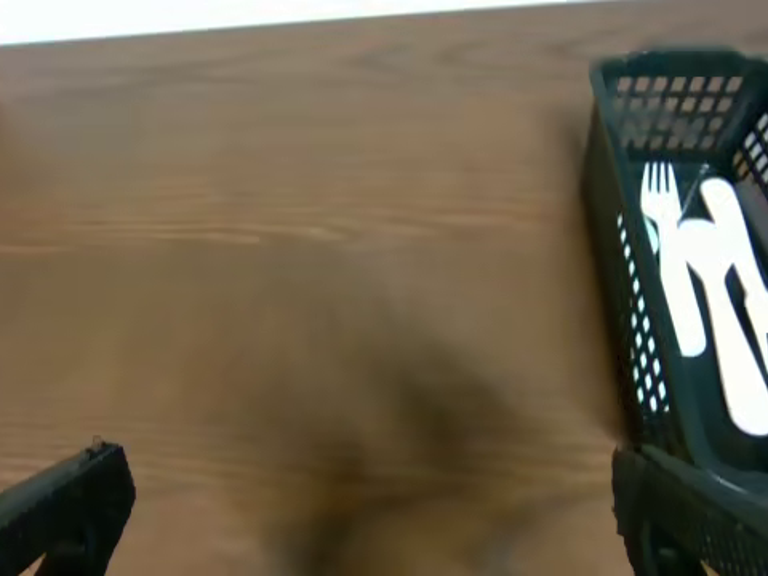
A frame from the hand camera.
What is the lateral distance, with direction, from the gripper tips to the black basket seen at <711, 111>, in cm? No need to be exact.
25 cm right
How far do I shift left or right to line up with the fork seen at <658, 194>, in cm? No need to be exact.
21 cm right
